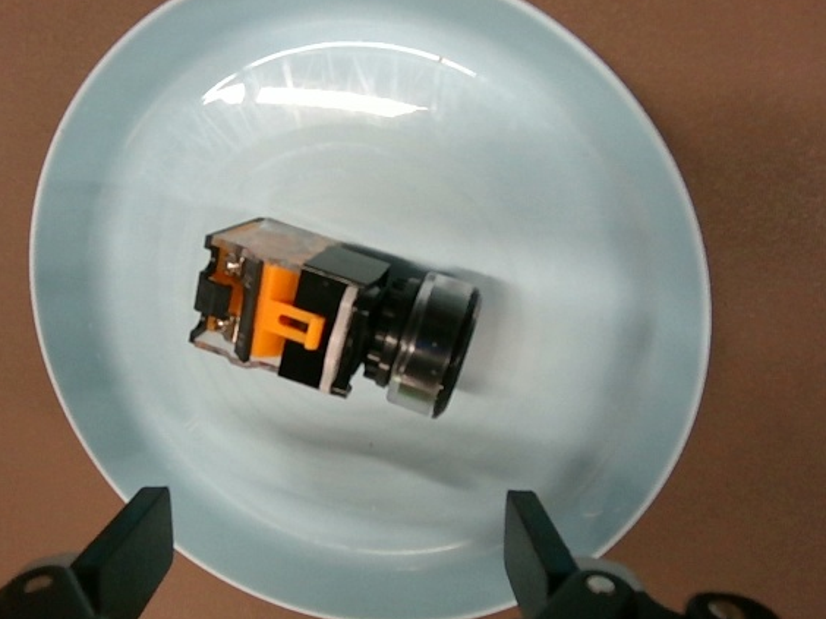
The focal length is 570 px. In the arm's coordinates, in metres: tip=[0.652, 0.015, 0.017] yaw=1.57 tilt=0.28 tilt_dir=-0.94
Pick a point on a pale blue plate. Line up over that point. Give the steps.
Pale blue plate: pixel (107, 139)
Going straight down, the gripper lands at: (355, 483)
Gap right in the picture ≈ -0.066 m
Gap up in the picture ≈ 0.108 m
Picture right, in the arm's axes = (cos(yaw), sin(yaw)) = (cos(1.57), sin(1.57)) = (0.001, 1.000)
Picture up, in the arm's axes = (-sin(yaw), cos(yaw)) = (-1.000, 0.001)
Move = gap right × picture right + gap up × picture up = -0.066 × (0.001, 1.000) + 0.108 × (-1.000, 0.001) = (-0.108, -0.066) m
Target = tip + move = (0.652, 0.015) + (-0.108, -0.066) = (0.544, -0.051) m
Length of the move = √((-0.108)² + (-0.066)²) = 0.127 m
Lined up to begin with (within 0.02 m)? 0.127 ≥ 0.02, so no
